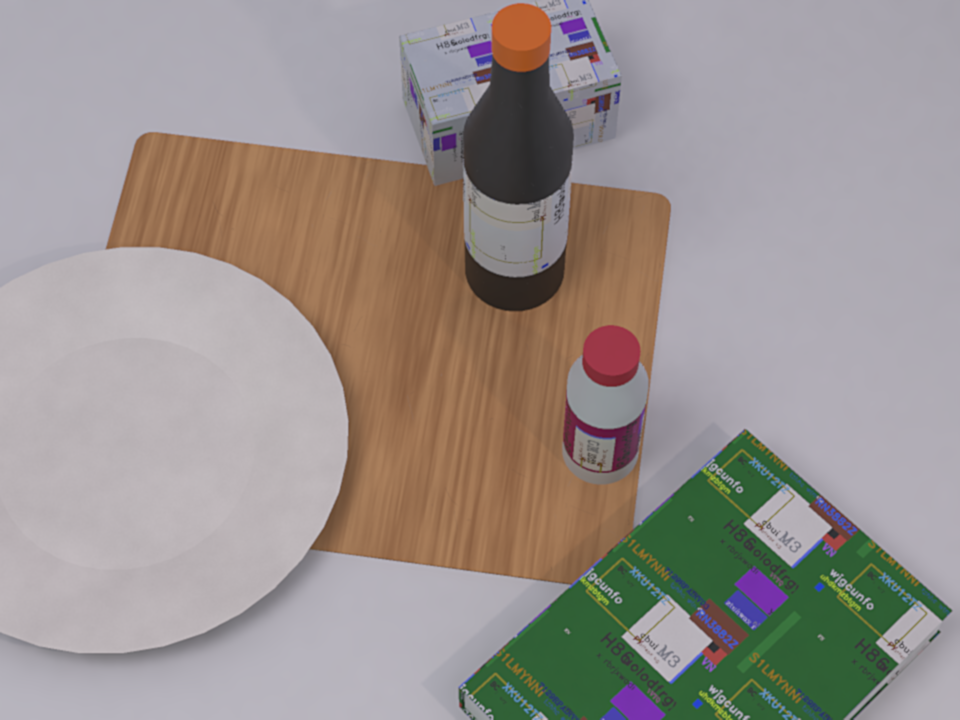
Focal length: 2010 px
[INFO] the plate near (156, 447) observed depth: 114.6 cm
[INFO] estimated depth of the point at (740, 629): 106.5 cm
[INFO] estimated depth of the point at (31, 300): 118.1 cm
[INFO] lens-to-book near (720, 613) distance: 106.9 cm
